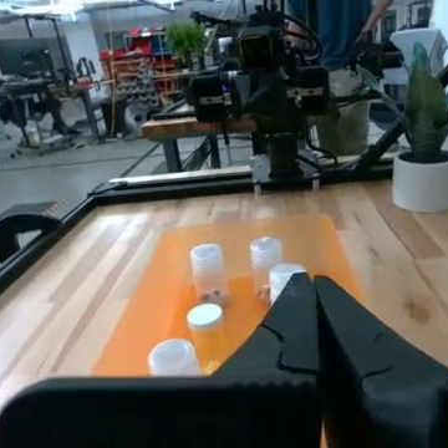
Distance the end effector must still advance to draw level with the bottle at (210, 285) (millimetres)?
Around 266 mm forward.
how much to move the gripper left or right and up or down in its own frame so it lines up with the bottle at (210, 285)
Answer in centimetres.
Move 8.0 cm left and 13.9 cm down.
